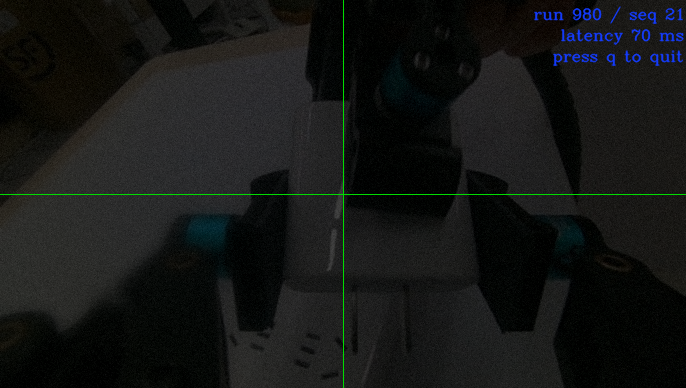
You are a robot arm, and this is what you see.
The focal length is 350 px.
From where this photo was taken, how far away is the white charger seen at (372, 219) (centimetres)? 8.8cm
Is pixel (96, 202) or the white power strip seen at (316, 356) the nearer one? the white power strip seen at (316, 356)
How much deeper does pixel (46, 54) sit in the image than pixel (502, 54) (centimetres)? 156.4cm
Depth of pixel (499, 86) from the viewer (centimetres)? 29.7cm
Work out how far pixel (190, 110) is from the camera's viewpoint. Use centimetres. 41.4cm
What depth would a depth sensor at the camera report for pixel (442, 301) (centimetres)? 19.0cm
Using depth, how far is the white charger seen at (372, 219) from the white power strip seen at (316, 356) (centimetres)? 9.9cm
